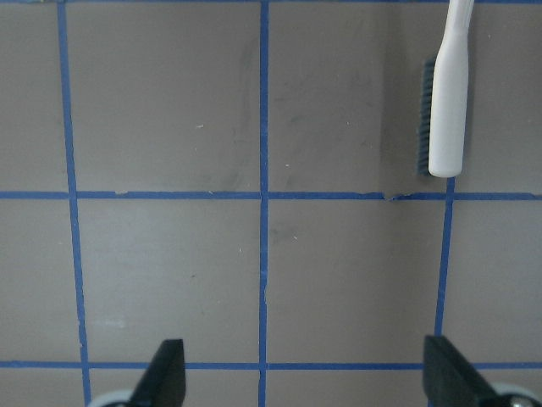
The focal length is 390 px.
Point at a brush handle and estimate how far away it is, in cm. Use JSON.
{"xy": [450, 76], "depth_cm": 42.3}
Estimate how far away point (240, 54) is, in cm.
47.3
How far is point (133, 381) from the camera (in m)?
0.54
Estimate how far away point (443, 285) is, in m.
0.52
